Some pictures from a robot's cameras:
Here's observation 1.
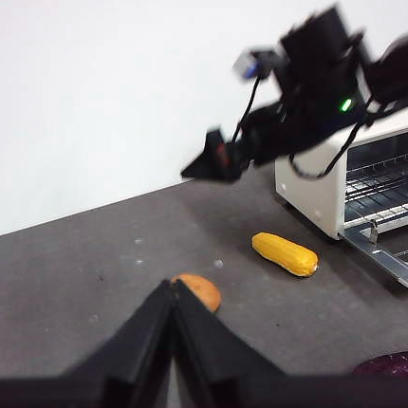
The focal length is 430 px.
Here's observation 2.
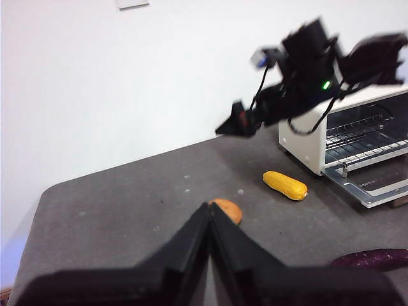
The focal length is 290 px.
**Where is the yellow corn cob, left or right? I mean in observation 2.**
Right.

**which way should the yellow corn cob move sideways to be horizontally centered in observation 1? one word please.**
Left.

